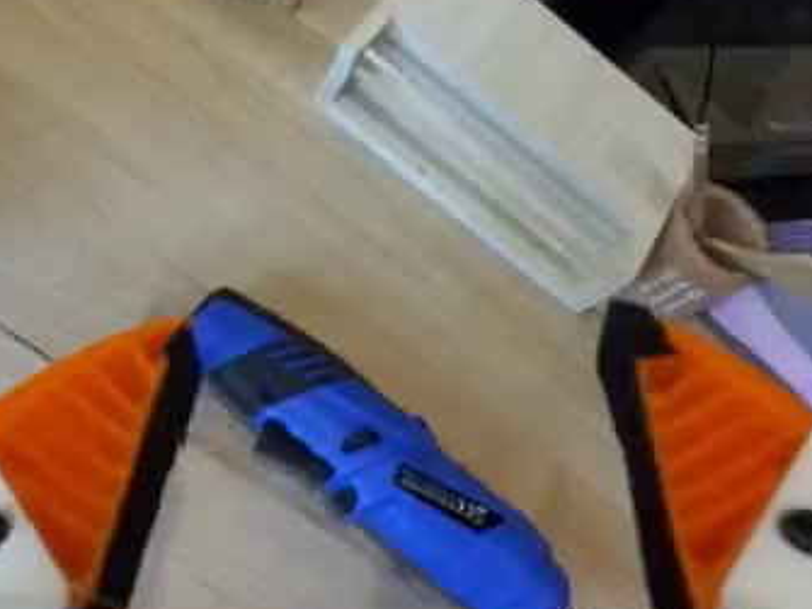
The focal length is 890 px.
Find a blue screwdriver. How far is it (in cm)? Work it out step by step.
Location: (340, 435)
Endpoints: (359, 525), (430, 429)
Apparent size = sqrt((430 - 359)**2 + (525 - 429)**2) = 119 px
Physical size ~ 5.0 cm
Depth = focal length * physical size / apparent size = 890 * 5.0 / 119 = 37.4 cm
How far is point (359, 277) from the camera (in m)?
0.438
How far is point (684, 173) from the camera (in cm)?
47.5
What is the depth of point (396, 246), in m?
0.453
